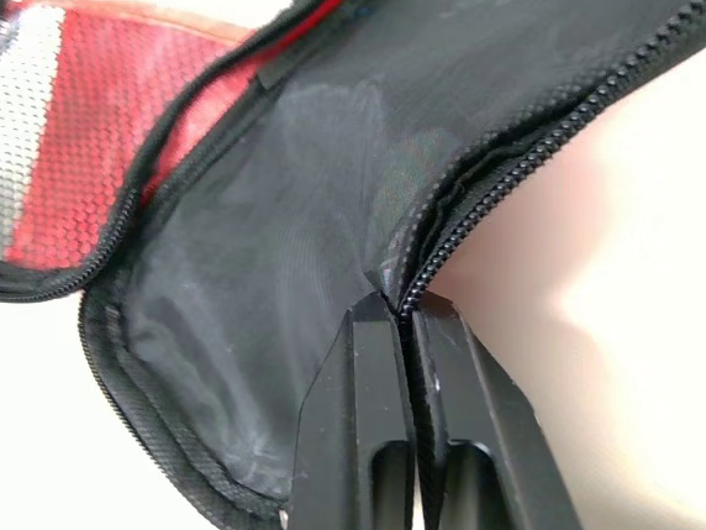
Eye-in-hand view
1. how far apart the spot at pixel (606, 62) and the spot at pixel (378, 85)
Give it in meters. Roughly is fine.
0.06
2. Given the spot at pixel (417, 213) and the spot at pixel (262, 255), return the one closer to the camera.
spot at pixel (417, 213)
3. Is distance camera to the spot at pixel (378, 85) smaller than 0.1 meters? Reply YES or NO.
NO.
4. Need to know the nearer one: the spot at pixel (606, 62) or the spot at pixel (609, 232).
spot at pixel (606, 62)
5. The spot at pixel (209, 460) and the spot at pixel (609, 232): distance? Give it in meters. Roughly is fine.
0.10
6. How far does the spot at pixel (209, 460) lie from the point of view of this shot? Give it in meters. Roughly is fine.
0.12
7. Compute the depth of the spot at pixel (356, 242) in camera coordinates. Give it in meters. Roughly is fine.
0.11
